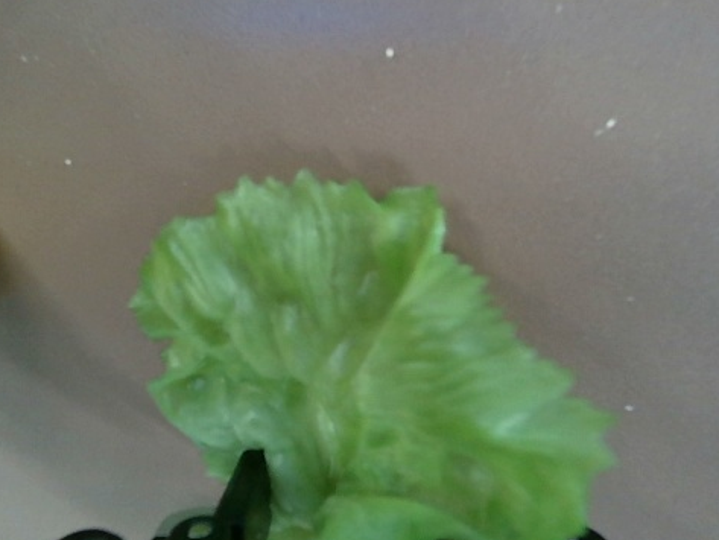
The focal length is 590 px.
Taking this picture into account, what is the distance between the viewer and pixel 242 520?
0.12m

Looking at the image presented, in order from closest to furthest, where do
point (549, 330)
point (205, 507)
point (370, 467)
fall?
1. point (370, 467)
2. point (549, 330)
3. point (205, 507)

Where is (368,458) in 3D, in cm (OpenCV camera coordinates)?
(0.2, 3.6, 11.1)

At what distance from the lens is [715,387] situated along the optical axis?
12.7cm

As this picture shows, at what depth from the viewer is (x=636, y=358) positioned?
0.423 ft

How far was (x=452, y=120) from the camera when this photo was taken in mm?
120

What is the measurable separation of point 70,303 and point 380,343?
9.6 cm

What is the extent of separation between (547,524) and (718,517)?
0.07m

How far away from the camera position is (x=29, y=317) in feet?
0.55

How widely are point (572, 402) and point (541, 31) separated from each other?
70 mm

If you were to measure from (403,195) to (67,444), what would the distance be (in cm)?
13.4

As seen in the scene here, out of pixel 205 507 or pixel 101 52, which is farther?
pixel 205 507

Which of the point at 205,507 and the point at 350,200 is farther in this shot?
the point at 205,507

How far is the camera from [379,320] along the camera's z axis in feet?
0.38

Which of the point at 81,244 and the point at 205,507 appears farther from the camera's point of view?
the point at 205,507

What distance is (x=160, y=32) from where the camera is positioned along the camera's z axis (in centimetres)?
12.7

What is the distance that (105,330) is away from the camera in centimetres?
16.1

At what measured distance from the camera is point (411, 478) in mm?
107

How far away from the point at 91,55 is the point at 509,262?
0.10m

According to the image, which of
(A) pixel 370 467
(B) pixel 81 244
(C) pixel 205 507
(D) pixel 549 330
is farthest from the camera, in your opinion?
(C) pixel 205 507

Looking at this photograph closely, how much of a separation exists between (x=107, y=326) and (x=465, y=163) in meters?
0.11

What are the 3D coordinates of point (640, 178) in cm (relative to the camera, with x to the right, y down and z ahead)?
(5.5, -1.8, 11.6)

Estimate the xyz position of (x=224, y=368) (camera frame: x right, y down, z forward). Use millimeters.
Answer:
(-29, 21, 127)
